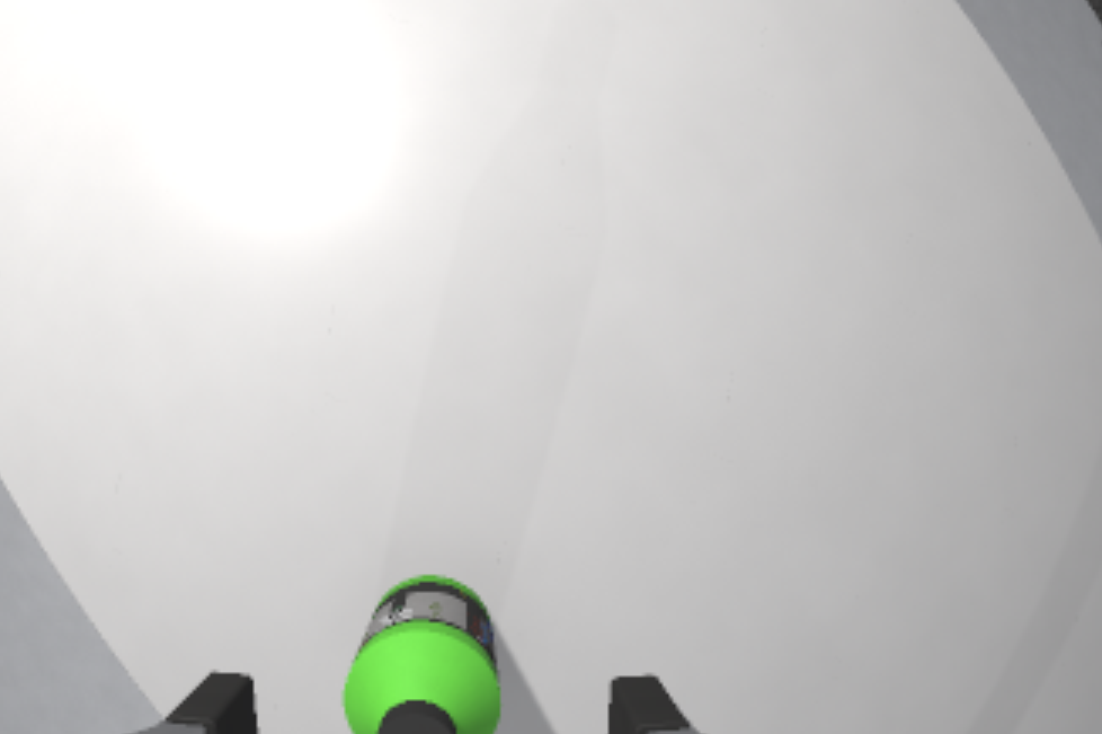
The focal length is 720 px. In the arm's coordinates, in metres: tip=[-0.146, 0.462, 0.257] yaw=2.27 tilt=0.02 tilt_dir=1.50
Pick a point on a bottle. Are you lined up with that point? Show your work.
Bottle: at (424, 681)
Spot straight below the gripper: (449, 538)
Gap right in the picture ≈ -0.008 m
Gap up in the picture ≈ -0.035 m
Picture right, in the arm's axes = (cos(yaw), sin(yaw)) = (cos(2.27), sin(2.27)) = (-0.644, 0.765)
Picture up, in the arm's axes = (-sin(yaw), cos(yaw)) = (-0.765, -0.644)
Move = gap right * picture right + gap up * picture up = -0.008 * (-0.644, 0.765) + (-0.035) * (-0.765, -0.644) = (0.032, 0.016) m
New position = tip + move = (-0.146, 0.462) + (0.032, 0.016) = (-0.114, 0.478) m
Distance to move = sqrt(0.032^2 + 0.016^2) = 0.036 m
Lined up (within 0.02 m)? 0.036 >= 0.02, so no
